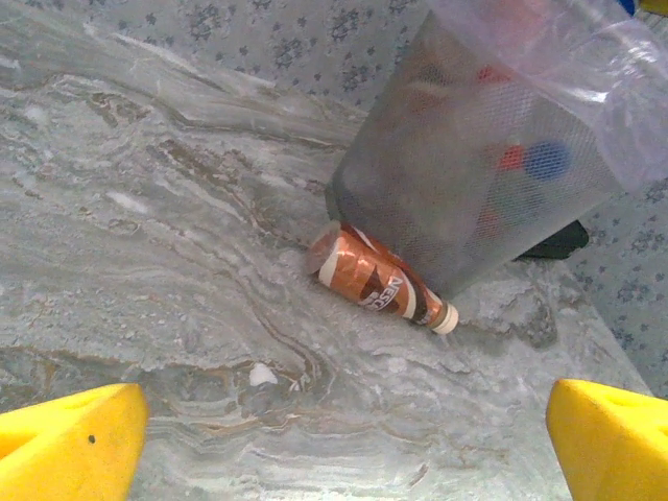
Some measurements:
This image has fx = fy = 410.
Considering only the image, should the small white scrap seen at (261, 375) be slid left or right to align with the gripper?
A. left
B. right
B
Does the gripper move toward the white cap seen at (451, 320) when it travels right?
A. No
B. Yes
B
